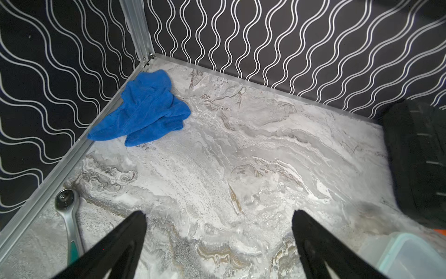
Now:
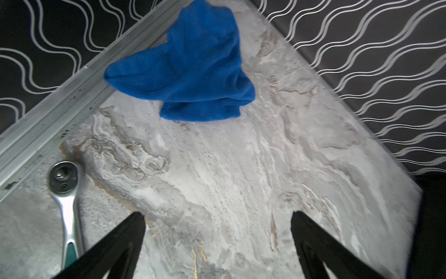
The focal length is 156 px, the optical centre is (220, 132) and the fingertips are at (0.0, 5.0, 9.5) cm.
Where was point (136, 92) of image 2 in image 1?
[107, 137]
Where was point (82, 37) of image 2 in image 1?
[73, 121]
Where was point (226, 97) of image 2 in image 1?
[162, 116]
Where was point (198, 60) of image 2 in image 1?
[140, 103]
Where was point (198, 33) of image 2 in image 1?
[140, 89]
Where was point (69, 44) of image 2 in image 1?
[65, 127]
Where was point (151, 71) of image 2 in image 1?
[115, 122]
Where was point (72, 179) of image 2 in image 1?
[70, 198]
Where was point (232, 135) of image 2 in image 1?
[182, 141]
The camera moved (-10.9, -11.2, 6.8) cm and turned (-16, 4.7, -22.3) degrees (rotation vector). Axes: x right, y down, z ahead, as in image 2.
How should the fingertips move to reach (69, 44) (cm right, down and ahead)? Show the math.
In image 1: (65, 127)
Lens distortion: small, but non-square pixels can throw off triangulation
Depth by eye ≈ 17.2 cm
Right of the camera ≈ -16.6 cm
Down from the camera ≈ -9.1 cm
Offset = (right, down, depth) − fingertips = (-16.6, -9.1, 17.2) − (0.0, 5.0, 9.5) = (-16.6, -14.1, 7.7) cm
Would closing now pinch that exact spot? no
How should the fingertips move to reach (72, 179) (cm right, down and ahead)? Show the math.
In image 1: (70, 198)
Lens distortion: small
Without the rotation = (70, 198) rotated by (16, -4.7, 22.3) degrees = (41, 89)
Shift in y = 89 − 179 = -90 px
Pixels from centre = 89 − 132 = -43 px
Depth = (focal length × move down − pixels from centre × move ahead) ÷ shift = (156 × (-11.2) − (-43) × 6.8) ÷ (-90) = (-1747.2 − (-292.4)) ÷ (-90) = -1454.8 ÷ (-90) = 16.2 cm
Right of the camera ≈ -15.3 cm
Down from the camera ≈ 4.6 cm
Offset = (right, down, depth) − fingertips = (-15.3, 4.6, 16.2) − (0.0, 5.0, 9.5) = (-15.3, -0.4, 6.7) cm
Would closing now pinch that exact spot? no
